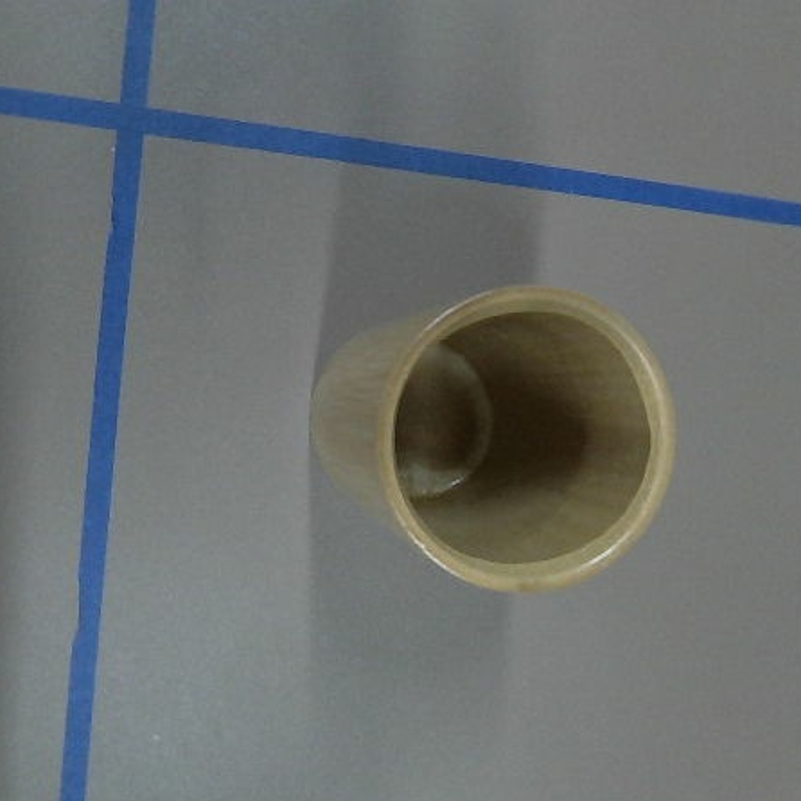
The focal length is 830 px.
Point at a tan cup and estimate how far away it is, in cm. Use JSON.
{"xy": [518, 440], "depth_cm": 31.5}
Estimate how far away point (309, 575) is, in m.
0.343
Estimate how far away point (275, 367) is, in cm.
33.4
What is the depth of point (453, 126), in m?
0.339
